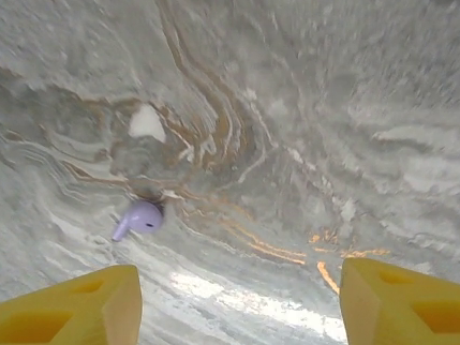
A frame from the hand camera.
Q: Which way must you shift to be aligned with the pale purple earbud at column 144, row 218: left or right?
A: left
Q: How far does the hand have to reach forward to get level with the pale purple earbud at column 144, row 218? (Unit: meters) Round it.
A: 0.09 meters
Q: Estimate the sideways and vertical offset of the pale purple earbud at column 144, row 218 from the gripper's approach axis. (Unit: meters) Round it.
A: 0.04 meters left / 0.06 meters down
